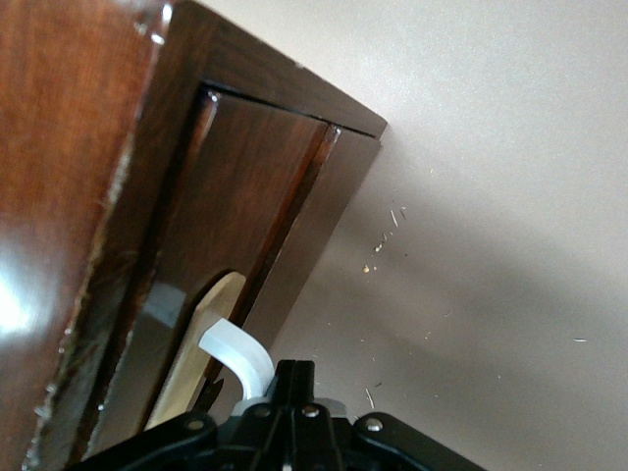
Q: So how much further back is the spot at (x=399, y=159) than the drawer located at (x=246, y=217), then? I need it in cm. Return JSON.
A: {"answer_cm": 13.2}
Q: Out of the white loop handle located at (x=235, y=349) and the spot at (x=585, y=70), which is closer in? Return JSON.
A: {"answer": "white loop handle located at (x=235, y=349)"}
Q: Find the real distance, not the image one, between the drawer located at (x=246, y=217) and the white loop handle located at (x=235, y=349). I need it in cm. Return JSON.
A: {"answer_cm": 4.8}
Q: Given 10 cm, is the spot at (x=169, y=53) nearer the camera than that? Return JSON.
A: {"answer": true}
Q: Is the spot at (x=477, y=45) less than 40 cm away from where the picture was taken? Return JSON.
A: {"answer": true}
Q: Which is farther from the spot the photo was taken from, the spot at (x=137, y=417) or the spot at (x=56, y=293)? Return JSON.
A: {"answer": "spot at (x=137, y=417)"}
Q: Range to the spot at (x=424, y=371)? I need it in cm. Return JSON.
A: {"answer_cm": 27.6}
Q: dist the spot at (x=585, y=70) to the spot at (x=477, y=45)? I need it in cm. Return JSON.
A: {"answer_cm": 6.0}
